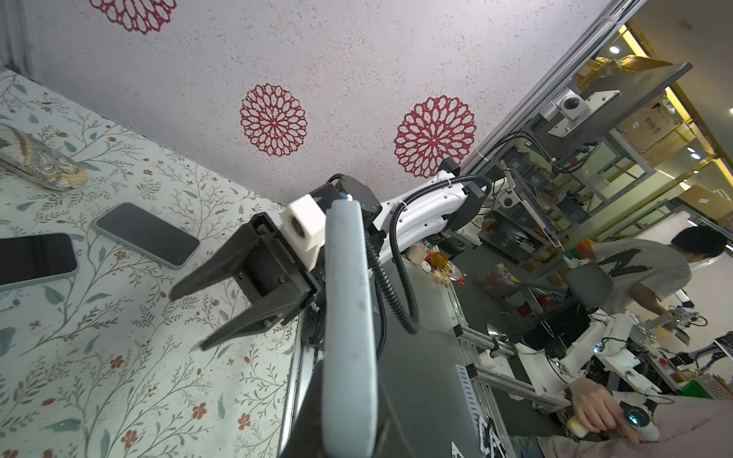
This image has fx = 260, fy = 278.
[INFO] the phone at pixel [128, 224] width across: 3 inches
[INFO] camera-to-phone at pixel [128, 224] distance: 18 inches
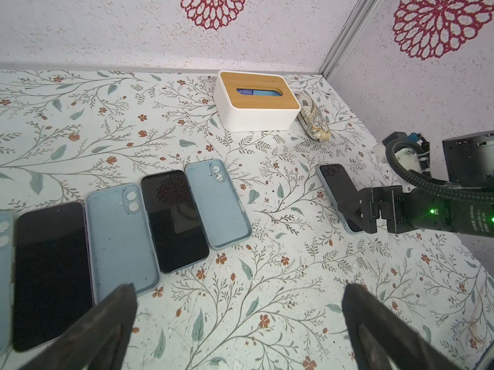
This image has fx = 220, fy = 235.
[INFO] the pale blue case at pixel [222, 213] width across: 3 inches
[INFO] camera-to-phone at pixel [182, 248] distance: 13 inches
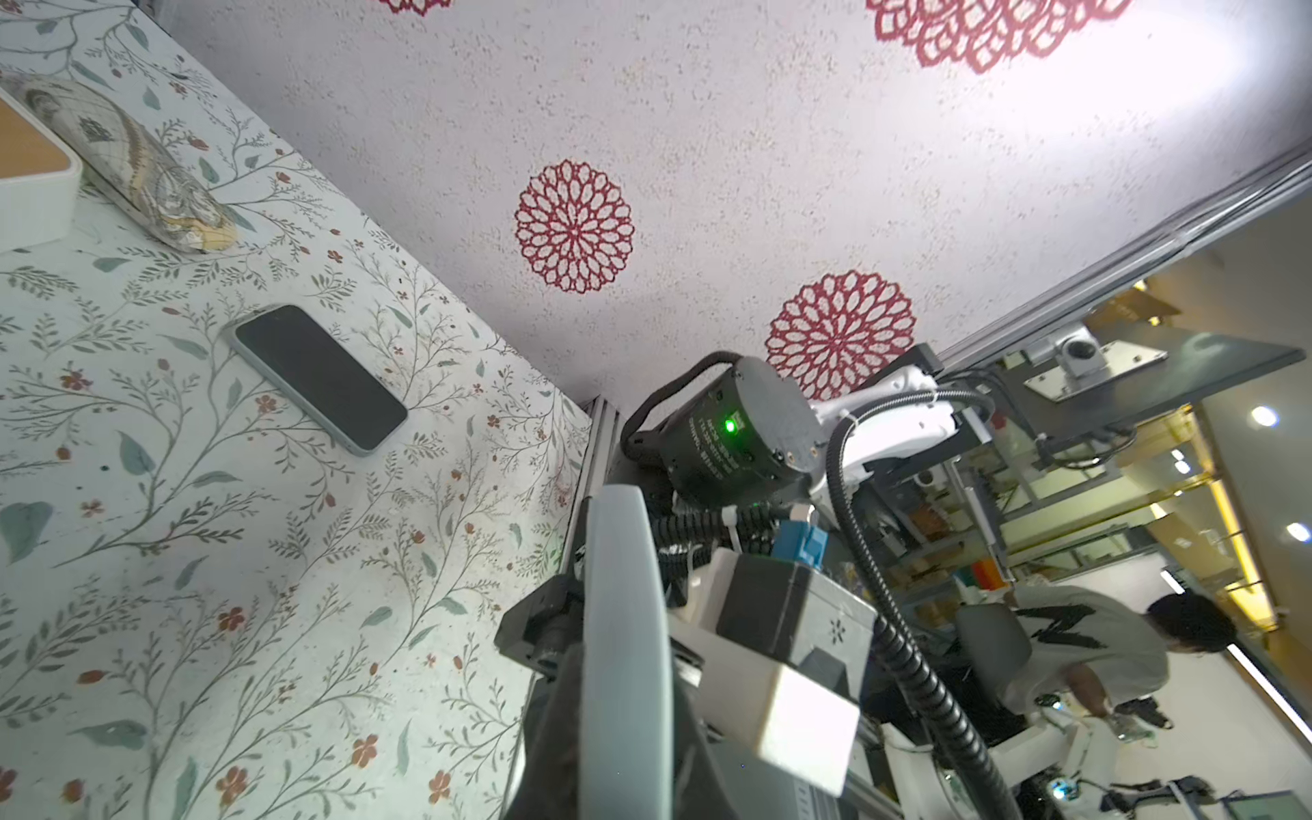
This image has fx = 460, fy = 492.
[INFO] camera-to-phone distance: 16 inches
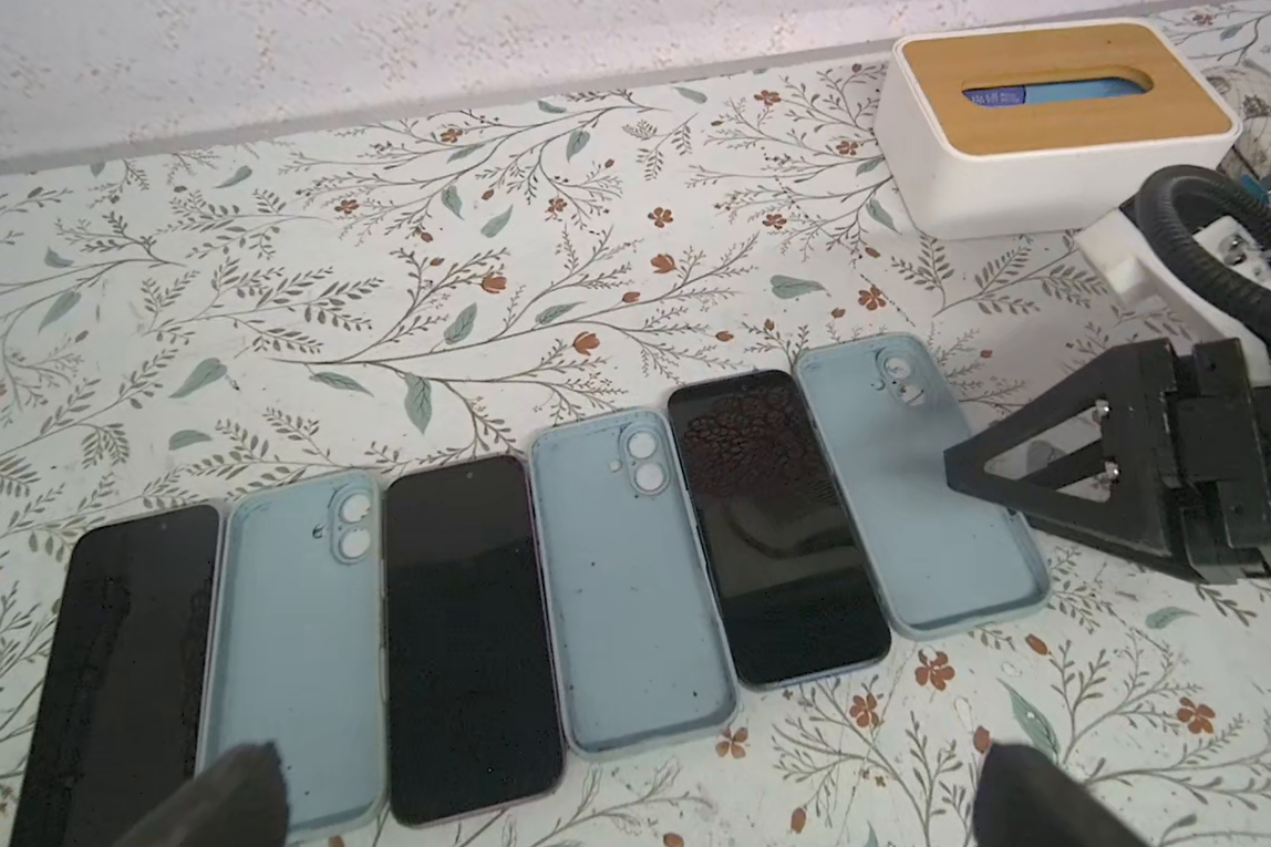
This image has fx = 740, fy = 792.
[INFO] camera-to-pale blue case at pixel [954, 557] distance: 14 inches
